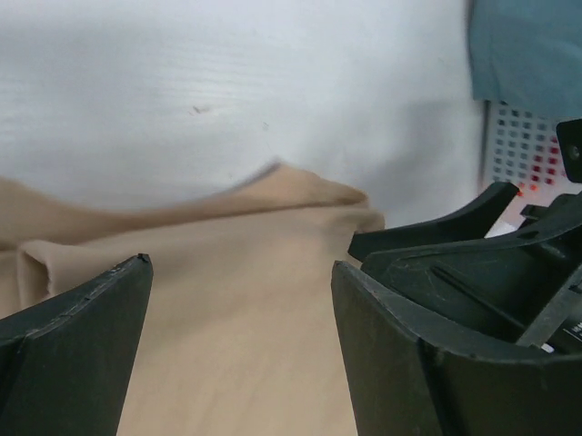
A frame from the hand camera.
What's the 3D distance the point at (175,34) to the tan t-shirt seen at (187,236)? -> approximately 105 mm
Compare the point at (55,177) with the tan t-shirt seen at (187,236): which one is closer to the camera? -> the point at (55,177)
Give me the depth of the point at (90,83). -> approximately 171 mm
I want the one farther from the camera, the point at (439,227) or the point at (456,265). -> the point at (439,227)
Straight-line distance, the point at (228,157) to the point at (120,162)? -> approximately 65 mm
Depth to the point at (228,157), please. -> approximately 232 mm
